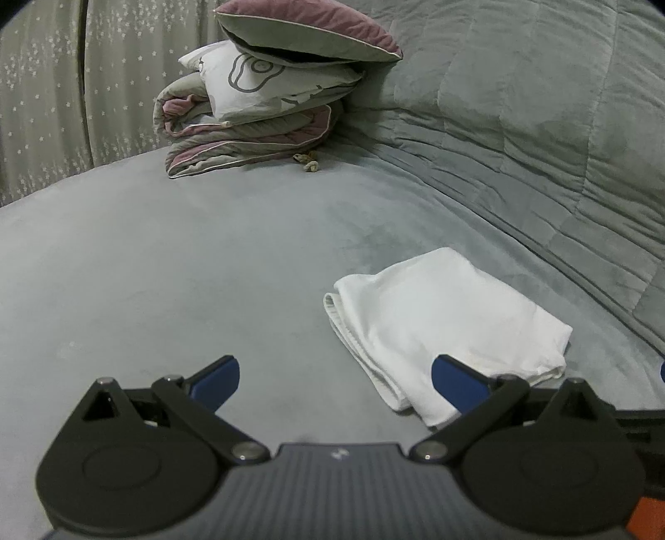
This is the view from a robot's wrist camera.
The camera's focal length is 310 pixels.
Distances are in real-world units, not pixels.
[request] how far the point at [364, 241] from the point at [425, 179]
No need to be exact.
[reply] 228 millimeters
[request] How much distance separates the camera from the point at [379, 344]? No need to be exact.
[reply] 227 millimeters
[request] Distance from the point at [379, 344] to the point at [410, 365]? No need to be exact.
[reply] 29 millimeters
[request] From the camera's point of view, is the point at [364, 241] or the point at [425, 179] farther away?
[reply] the point at [425, 179]
[request] i need the depth for the point at [228, 192]
No need to be exact.
[reply] 548 millimeters
